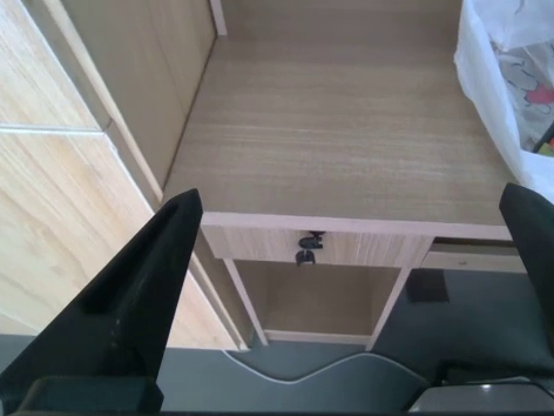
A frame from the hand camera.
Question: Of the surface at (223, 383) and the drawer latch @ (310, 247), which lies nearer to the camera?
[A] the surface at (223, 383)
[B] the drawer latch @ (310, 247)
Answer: [B] the drawer latch @ (310, 247)

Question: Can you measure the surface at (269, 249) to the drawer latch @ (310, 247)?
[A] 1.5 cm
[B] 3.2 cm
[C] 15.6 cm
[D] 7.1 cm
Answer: [D] 7.1 cm

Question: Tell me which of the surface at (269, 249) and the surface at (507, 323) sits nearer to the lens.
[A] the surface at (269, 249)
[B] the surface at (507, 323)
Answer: [A] the surface at (269, 249)

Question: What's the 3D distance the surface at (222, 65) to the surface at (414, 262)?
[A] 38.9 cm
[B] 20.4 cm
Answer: [A] 38.9 cm

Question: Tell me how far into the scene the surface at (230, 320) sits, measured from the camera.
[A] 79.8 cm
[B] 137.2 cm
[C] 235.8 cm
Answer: [A] 79.8 cm

